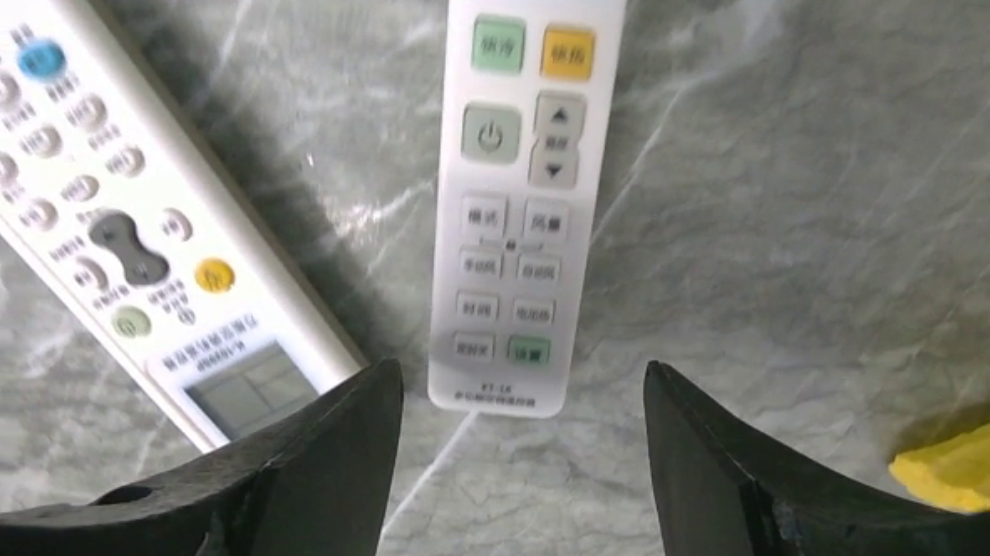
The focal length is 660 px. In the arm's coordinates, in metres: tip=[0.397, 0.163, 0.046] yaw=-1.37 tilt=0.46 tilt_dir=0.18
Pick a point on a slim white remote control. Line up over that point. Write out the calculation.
Slim white remote control: pixel (116, 205)
Spot straight below the gripper: (521, 359)
Gap right in the image ≈ -0.087 m
Gap up in the image ≈ 0.039 m
Image right, in the arm's axes = (cos(yaw), sin(yaw)) = (cos(-1.37), sin(-1.37)) = (0.199, -0.980)
Image up, in the arm's axes = (-sin(yaw), cos(yaw)) = (0.980, 0.199)
Move = gap right · image right + gap up · image up = -0.087 · (0.199, -0.980) + 0.039 · (0.980, 0.199) = (0.021, 0.093) m
Target = tip + move = (0.397, 0.163) + (0.021, 0.093) = (0.418, 0.256) m
Distance to move = √(0.021² + 0.093²) = 0.095 m
Already lined up (within 0.02 m)? 0.095 ≥ 0.02, so no
